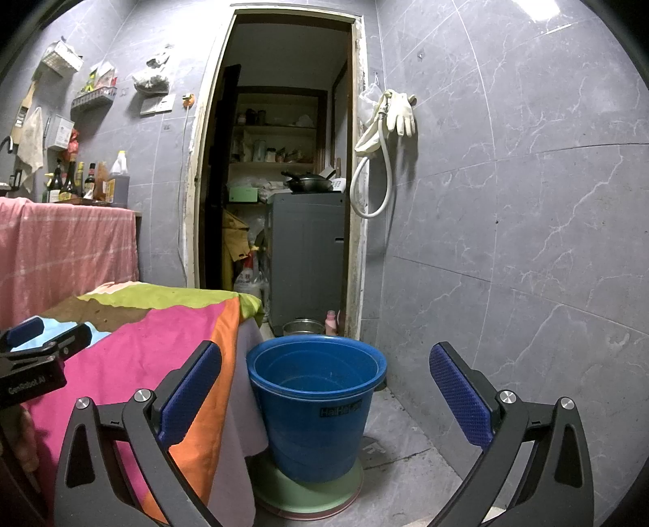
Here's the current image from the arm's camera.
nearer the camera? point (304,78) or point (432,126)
point (432,126)

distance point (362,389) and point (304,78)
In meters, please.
2.499 metres

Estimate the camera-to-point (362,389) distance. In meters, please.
0.354 metres

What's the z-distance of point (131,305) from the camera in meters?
0.418 metres

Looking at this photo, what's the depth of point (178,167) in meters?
0.847 metres

